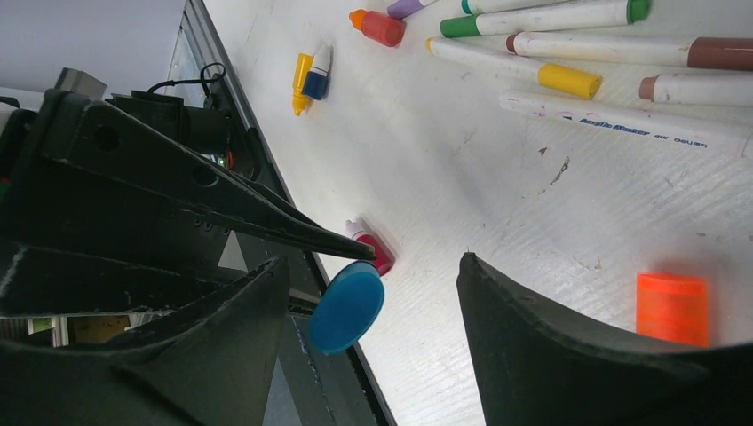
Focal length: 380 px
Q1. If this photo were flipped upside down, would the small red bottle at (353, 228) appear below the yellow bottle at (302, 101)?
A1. no

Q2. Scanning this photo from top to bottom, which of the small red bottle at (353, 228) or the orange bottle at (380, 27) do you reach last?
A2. the small red bottle

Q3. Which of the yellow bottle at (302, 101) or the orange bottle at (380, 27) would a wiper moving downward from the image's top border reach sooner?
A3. the orange bottle

